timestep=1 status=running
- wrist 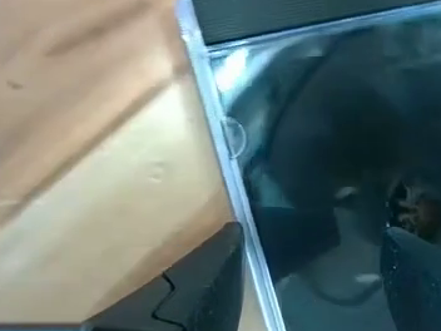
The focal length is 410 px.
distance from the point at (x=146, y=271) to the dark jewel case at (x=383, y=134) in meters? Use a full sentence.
The estimated distance from the dark jewel case at (x=383, y=134) to the point at (x=146, y=271) is 0.089 meters.
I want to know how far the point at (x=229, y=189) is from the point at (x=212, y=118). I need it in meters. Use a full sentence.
As the crow flies, the point at (x=229, y=189) to the point at (x=212, y=118) is 0.021 meters.
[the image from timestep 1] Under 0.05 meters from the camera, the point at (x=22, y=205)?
nope
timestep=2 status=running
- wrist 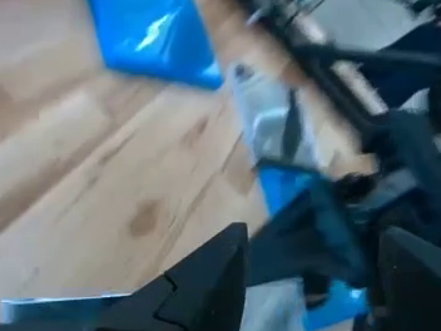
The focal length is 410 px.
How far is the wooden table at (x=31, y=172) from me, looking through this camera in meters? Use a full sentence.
From where the picture was taken, the wooden table at (x=31, y=172) is about 0.304 meters away.
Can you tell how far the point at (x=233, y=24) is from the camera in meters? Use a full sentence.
The estimated depth of the point at (x=233, y=24) from the camera is 0.599 meters.
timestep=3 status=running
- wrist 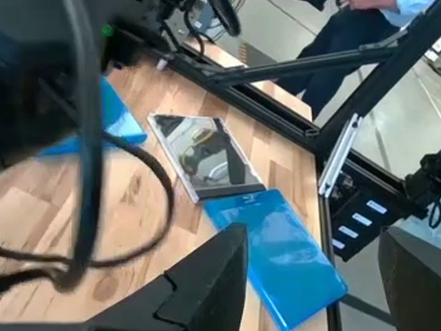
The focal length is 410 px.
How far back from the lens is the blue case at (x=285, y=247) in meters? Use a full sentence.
Looking through the camera, the blue case at (x=285, y=247) is about 0.529 meters away.
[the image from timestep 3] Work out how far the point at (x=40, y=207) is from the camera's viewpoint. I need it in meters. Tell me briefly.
The point at (x=40, y=207) sits 0.401 meters from the camera.
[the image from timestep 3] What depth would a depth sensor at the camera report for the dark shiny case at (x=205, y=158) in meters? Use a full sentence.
From the lens, the dark shiny case at (x=205, y=158) is about 0.587 meters away.
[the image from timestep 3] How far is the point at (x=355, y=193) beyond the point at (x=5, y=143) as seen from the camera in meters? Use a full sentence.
How much farther the point at (x=355, y=193) is than the point at (x=5, y=143) from the camera: 0.641 meters.
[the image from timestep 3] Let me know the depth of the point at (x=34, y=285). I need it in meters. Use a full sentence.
Seen from the camera, the point at (x=34, y=285) lies at a depth of 0.348 meters.
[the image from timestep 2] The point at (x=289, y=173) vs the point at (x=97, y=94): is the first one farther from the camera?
yep
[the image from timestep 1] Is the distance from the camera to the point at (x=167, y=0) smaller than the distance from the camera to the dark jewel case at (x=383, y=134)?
yep
